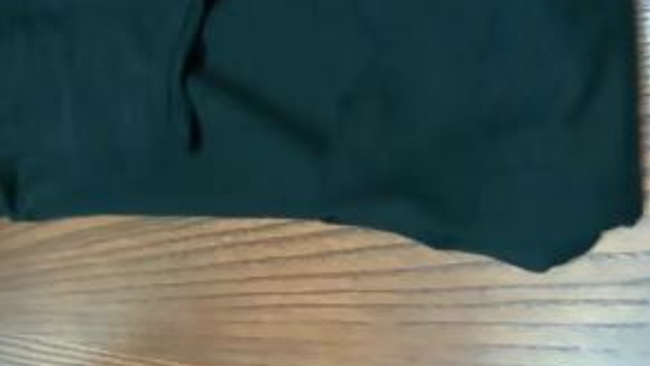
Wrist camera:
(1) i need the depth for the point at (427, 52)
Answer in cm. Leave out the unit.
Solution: 27.0
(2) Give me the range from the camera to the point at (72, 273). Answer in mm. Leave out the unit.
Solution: 418
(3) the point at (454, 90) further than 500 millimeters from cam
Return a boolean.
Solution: false
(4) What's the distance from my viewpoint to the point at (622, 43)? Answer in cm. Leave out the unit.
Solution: 24.3
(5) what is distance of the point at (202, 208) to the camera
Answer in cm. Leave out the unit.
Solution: 35.2
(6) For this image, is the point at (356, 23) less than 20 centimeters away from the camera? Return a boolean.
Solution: false
